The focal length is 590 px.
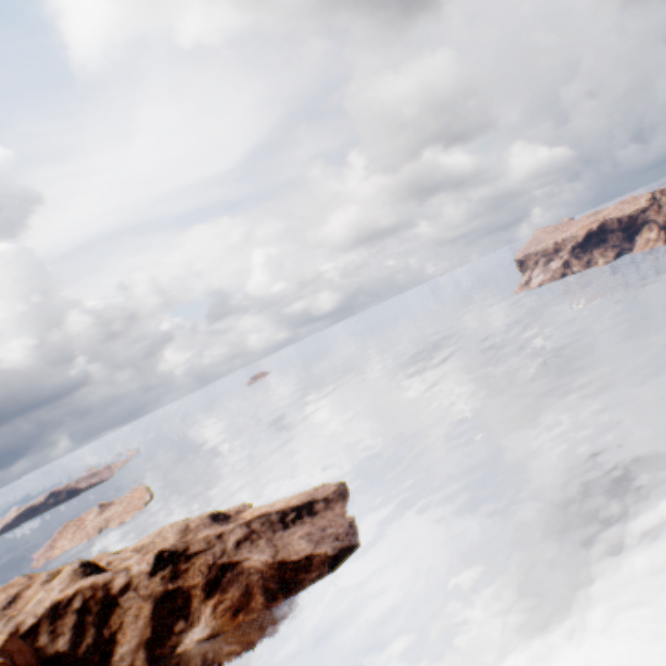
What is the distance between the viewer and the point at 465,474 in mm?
73845

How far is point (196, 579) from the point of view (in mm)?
70665

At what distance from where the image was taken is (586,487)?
56139 millimetres

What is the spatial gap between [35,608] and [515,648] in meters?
57.9

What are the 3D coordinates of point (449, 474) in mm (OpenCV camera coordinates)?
(15505, 18389, 76464)

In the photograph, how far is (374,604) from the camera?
57.1 m

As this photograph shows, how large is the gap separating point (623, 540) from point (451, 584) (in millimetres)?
15821

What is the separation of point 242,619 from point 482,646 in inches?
1266

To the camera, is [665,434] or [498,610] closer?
[498,610]

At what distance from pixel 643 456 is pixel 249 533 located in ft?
151

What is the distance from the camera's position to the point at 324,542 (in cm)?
7088

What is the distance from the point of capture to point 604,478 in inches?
2201

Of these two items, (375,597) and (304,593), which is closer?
(375,597)

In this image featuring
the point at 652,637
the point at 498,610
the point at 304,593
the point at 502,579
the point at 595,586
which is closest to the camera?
the point at 652,637

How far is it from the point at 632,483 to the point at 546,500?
8.88 metres

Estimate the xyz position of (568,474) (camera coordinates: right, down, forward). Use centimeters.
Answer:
(2517, 1513, 6034)

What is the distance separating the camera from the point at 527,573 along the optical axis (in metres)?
48.8

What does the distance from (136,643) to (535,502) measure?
149ft

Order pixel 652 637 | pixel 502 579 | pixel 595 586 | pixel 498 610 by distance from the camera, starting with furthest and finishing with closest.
pixel 502 579, pixel 498 610, pixel 595 586, pixel 652 637

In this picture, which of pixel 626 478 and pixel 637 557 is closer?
pixel 637 557

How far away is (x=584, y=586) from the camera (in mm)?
43517

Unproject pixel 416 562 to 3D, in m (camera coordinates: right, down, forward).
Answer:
(8.74, 22.91, 60.10)

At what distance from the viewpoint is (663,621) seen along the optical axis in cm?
3651
